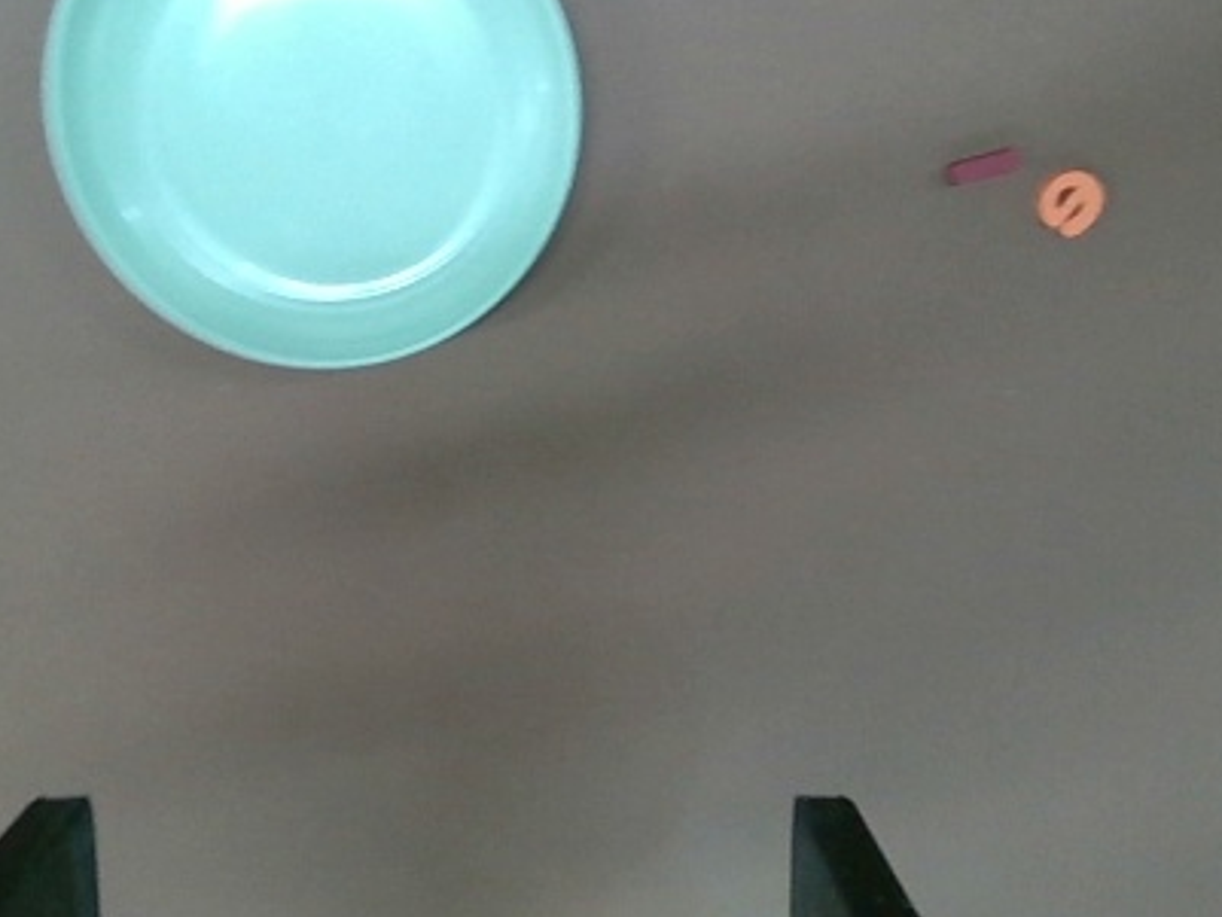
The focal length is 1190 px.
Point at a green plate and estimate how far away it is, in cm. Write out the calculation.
Position in the image: (312, 74)
Edge pixels: (47, 100), (580, 100)
Size in the image = 580 - 47 = 533 px
Actual size ≈ 19.8 cm
Distance = focal length × actual size / size in the image = 1190 × 19.8 / 533 = 44.2 cm
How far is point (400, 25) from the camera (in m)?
0.450
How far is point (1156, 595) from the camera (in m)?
0.541
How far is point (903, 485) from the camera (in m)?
0.520
